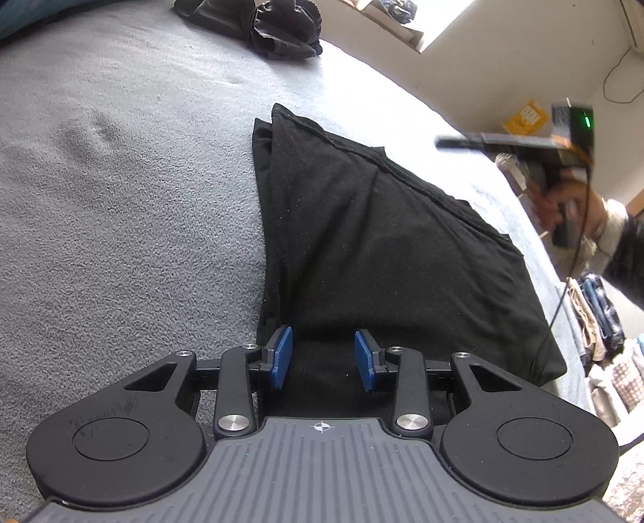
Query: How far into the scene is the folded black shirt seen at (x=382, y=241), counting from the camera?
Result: 22.9 cm
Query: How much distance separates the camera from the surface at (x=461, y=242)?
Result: 31.0 cm
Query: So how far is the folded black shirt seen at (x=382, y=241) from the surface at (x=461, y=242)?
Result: 13.5 cm
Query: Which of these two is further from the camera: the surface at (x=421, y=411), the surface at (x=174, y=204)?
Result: The surface at (x=174, y=204)
